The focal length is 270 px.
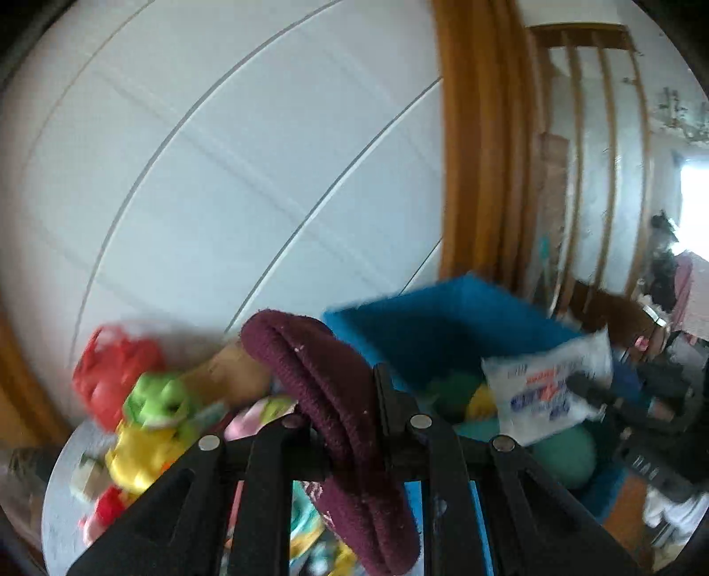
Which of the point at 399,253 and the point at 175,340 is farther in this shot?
the point at 399,253

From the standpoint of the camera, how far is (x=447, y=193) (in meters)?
0.762

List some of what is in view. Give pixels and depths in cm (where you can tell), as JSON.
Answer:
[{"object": "round table", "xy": [62, 501]}, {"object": "red bag", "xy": [111, 372]}, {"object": "open blue bin", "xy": [426, 341], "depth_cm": 68.0}, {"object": "white tiled wall", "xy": [222, 177], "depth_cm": 54.8}, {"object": "dark maroon knit hat", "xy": [328, 390], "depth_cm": 8.6}, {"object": "green frog", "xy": [155, 399], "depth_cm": 43.2}]

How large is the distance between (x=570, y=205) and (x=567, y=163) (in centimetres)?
26.8

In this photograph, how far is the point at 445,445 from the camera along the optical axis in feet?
0.210

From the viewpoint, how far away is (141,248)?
51.0cm

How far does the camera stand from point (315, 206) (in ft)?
2.245

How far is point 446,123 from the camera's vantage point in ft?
2.182

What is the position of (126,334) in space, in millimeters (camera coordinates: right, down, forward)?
(-586, 90, 514)

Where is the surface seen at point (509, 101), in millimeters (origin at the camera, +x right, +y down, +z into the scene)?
(540, -689, 642)

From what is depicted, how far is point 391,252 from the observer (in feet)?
2.784

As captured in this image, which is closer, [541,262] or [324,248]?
[324,248]

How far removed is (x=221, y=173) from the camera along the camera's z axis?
1.783 feet

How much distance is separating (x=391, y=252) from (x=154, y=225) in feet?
2.257

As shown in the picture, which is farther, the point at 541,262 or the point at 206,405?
the point at 541,262

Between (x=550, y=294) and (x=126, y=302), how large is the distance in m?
1.679

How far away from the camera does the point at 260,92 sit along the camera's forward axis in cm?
49.2

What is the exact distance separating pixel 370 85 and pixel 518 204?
25.89 inches
